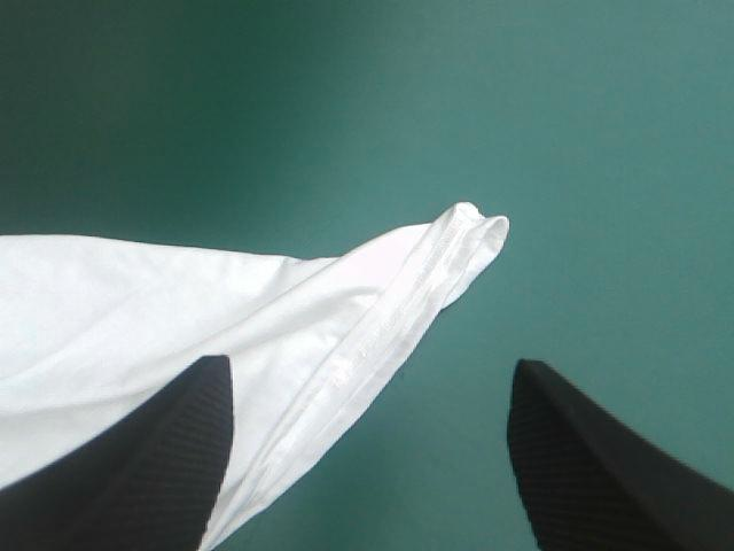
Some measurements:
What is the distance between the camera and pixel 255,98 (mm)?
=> About 404 millimeters from the camera.
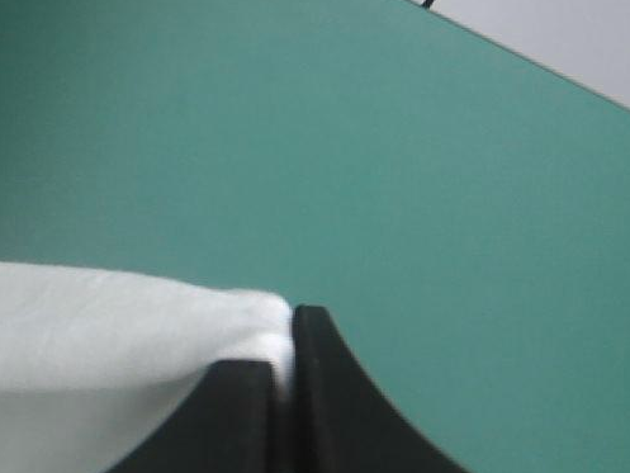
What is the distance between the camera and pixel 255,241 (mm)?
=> About 319 millimeters from the camera.
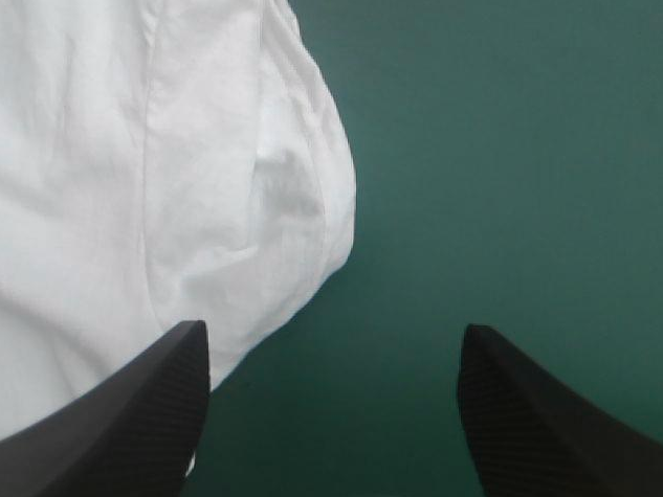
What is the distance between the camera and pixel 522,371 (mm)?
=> About 97 millimeters from the camera.
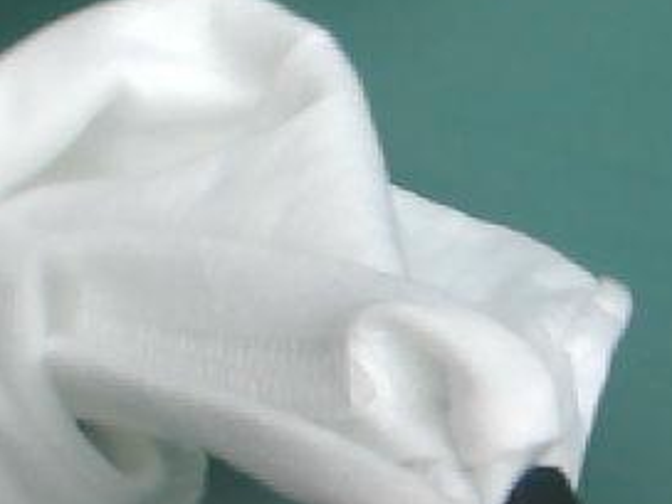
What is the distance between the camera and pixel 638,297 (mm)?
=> About 322 millimeters from the camera.
